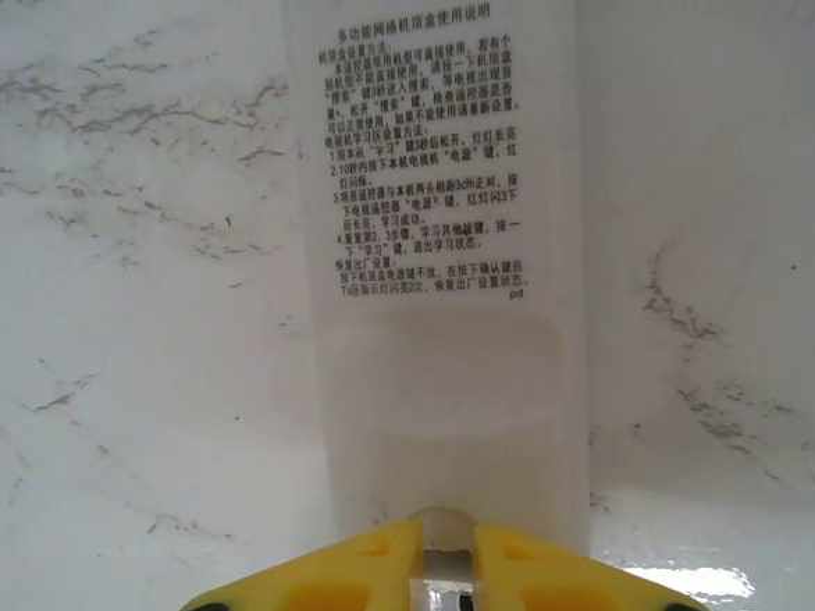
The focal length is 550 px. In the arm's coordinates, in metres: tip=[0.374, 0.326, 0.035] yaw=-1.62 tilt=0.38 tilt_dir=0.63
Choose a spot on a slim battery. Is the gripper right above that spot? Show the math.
Slim battery: pixel (448, 564)
Where the gripper would land: (451, 543)
Error right in the picture ≈ -0.001 m
Error up in the picture ≈ -0.004 m
Picture right, in the arm's axes = (cos(yaw), sin(yaw)) = (cos(-1.62), sin(-1.62)) = (-0.049, -0.999)
Picture up, in the arm's axes = (-sin(yaw), cos(yaw)) = (0.999, -0.049)
Move = error right × picture right + error up × picture up = -0.001 × (-0.049, -0.999) + (-0.004) × (0.999, -0.049) = (-0.004, 0.001) m
New position = tip + move = (0.374, 0.326) + (-0.004, 0.001) = (0.370, 0.327) m
Length of the move = √((-0.004)² + 0.001²) = 0.004 m
Lined up (within 0.02 m)? 0.004 < 0.02, so yes
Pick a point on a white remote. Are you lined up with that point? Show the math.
White remote: pixel (431, 361)
Where the gripper would land: (451, 543)
Error right in the picture ≈ -0.004 m
Error up in the picture ≈ 0.032 m
Picture right, in the arm's axes = (cos(yaw), sin(yaw)) = (cos(-1.62), sin(-1.62)) = (-0.049, -0.999)
Picture up, in the arm's axes = (-sin(yaw), cos(yaw)) = (0.999, -0.049)
Move = error right × picture right + error up × picture up = -0.004 × (-0.049, -0.999) + 0.032 × (0.999, -0.049) = (0.032, 0.002) m
New position = tip + move = (0.374, 0.326) + (0.032, 0.002) = (0.406, 0.328) m
Length of the move = √(0.032² + 0.002²) = 0.032 m
Lined up (within 0.02 m)? 0.032 ≥ 0.02, so no
